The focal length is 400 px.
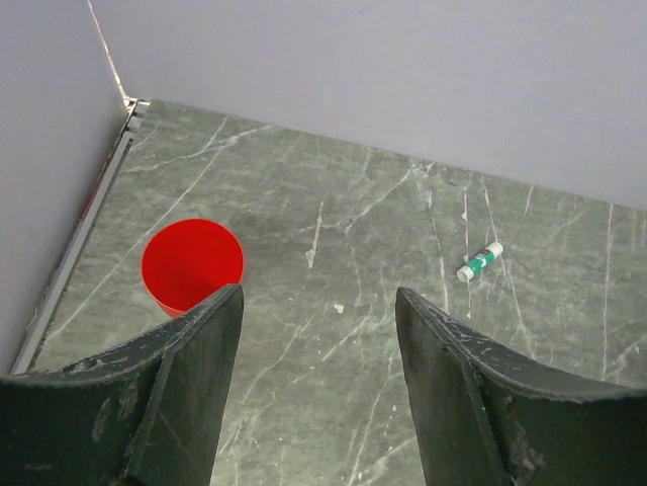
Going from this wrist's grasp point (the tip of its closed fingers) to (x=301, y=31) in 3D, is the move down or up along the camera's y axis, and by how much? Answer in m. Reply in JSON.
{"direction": "up", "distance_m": 0.272}

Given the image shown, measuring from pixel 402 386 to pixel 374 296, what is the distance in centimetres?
11.7

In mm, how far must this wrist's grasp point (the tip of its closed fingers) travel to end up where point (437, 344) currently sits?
60

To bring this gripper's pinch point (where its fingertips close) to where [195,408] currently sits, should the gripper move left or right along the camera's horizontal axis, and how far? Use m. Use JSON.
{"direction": "left", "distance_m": 0.034}

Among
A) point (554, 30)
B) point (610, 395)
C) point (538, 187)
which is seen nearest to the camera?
point (610, 395)

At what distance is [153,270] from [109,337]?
0.171 m

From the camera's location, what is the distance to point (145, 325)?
45.6 cm

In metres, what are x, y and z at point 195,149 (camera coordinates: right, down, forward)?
(-0.183, -0.139, 0.569)

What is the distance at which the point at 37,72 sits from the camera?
0.400 m

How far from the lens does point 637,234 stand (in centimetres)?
65.4

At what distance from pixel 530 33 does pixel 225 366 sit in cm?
47.9

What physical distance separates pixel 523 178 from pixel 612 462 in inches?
27.20

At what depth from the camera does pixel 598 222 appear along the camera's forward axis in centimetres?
65.0

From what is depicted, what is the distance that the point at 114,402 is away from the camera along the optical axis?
2.47 inches

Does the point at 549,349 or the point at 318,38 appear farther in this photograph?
the point at 549,349

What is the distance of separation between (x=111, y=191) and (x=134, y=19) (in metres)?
0.215

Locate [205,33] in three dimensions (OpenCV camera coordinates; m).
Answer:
(-0.144, -0.262, 0.485)

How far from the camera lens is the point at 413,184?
612 mm

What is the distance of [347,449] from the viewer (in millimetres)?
440

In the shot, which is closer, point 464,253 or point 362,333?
point 362,333

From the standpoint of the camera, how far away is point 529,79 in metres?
0.479

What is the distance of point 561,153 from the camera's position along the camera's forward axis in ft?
1.920

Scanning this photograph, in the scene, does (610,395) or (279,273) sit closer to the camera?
(610,395)

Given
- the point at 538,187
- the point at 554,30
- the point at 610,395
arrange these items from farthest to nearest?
1. the point at 538,187
2. the point at 554,30
3. the point at 610,395

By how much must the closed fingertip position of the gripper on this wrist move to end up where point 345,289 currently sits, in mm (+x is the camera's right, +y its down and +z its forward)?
(29, 38, 371)

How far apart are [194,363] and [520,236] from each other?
0.611 meters

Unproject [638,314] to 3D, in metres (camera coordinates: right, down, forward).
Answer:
(0.474, 0.103, 0.587)
